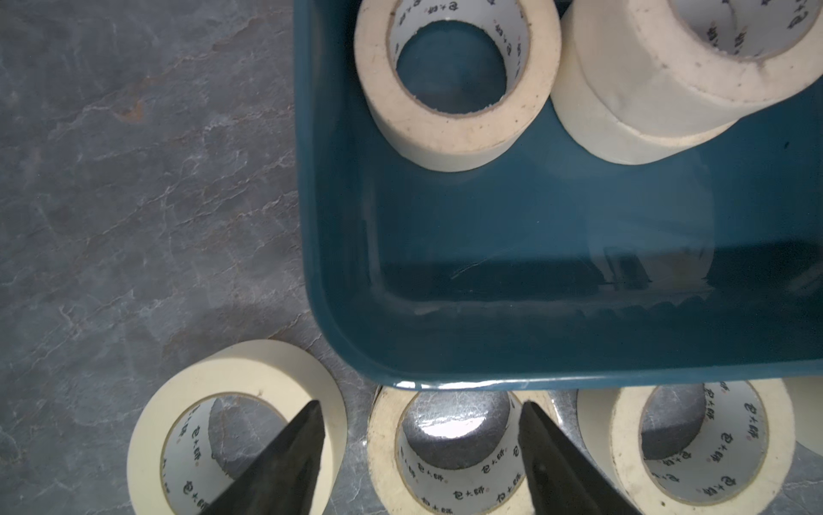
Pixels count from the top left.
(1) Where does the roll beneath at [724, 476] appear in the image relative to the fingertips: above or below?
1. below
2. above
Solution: 1. below
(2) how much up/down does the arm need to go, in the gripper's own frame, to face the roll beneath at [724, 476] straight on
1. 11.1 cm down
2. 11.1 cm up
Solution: 1. 11.1 cm down
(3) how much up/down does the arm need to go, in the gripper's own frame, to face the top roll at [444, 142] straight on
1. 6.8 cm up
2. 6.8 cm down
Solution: 1. 6.8 cm up
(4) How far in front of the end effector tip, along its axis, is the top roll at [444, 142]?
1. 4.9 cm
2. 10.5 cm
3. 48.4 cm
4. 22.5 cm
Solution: 2. 10.5 cm
